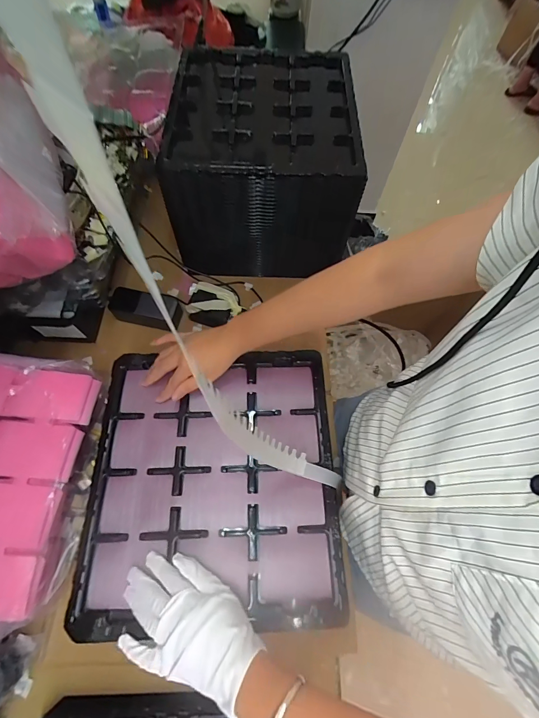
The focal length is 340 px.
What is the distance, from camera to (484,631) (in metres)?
0.220

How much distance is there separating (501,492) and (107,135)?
81.9 cm

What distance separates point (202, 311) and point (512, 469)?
1.785 feet

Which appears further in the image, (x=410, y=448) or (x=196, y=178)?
(x=196, y=178)

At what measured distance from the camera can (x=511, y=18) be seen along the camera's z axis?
186.7 centimetres

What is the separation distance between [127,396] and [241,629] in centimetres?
34.9

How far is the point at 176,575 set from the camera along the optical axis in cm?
40.9

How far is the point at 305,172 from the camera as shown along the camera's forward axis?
1.698 ft

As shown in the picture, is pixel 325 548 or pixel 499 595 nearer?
pixel 499 595

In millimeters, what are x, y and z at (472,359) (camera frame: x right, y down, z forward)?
(148, 1, 247)

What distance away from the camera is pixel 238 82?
627 mm

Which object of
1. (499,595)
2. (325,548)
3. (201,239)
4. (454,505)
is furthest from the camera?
(201,239)

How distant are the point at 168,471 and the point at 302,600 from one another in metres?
0.241

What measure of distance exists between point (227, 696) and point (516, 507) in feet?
1.091

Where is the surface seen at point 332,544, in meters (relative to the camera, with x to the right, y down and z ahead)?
(0.083, 0.244, 0.444)

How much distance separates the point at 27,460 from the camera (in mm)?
460

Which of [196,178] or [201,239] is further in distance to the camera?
[201,239]

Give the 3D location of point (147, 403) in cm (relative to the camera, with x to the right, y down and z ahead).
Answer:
(-19.0, 6.9, 52.4)

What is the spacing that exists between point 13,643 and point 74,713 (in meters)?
0.117

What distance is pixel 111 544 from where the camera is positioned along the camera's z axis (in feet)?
1.449

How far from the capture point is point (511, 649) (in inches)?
7.82

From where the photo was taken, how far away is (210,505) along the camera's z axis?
0.463 m

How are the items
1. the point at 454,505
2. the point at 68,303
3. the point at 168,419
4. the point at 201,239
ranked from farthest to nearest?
the point at 201,239 → the point at 68,303 → the point at 168,419 → the point at 454,505
